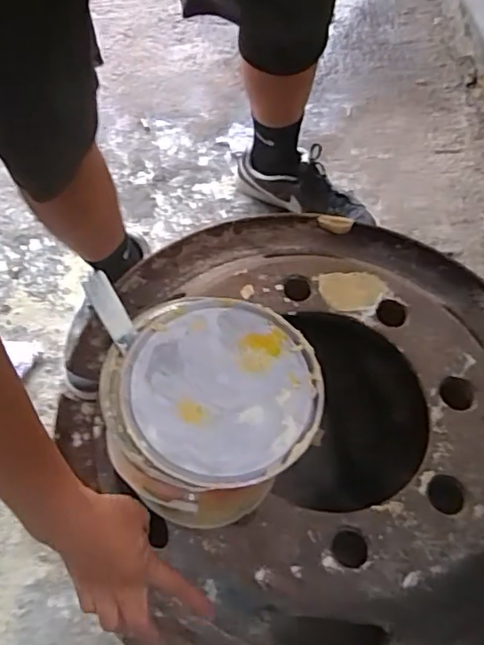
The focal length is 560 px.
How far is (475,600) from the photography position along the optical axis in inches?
24.33

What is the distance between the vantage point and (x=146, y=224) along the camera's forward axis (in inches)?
41.03

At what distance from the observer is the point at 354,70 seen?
1264mm

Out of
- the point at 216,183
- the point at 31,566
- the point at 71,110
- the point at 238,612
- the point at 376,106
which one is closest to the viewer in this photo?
the point at 71,110

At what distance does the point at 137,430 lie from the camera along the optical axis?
42.3 cm

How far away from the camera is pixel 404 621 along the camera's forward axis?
0.56 metres

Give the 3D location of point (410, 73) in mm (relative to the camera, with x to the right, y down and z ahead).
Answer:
(347, -539, 1251)

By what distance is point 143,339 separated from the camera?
45.9 cm

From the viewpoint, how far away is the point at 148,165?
3.631ft

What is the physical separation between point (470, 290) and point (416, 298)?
0.413 ft

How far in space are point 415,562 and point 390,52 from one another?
43.53 inches

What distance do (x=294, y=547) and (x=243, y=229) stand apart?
0.43 metres

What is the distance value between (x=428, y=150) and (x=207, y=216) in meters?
0.46

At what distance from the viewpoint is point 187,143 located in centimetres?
113.4

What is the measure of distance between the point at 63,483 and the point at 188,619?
23.1 cm

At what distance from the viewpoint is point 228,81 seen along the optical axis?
119.9cm

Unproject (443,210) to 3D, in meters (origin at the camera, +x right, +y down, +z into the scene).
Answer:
(0.351, -0.208, 1.086)

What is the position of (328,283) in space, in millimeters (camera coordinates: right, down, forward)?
(95, -50, 695)

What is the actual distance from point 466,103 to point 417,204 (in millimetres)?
297

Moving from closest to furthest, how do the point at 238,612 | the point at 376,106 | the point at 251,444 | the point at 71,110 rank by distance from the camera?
the point at 251,444
the point at 71,110
the point at 238,612
the point at 376,106

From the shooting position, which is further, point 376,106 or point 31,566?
point 376,106

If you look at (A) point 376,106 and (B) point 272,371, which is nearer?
(B) point 272,371
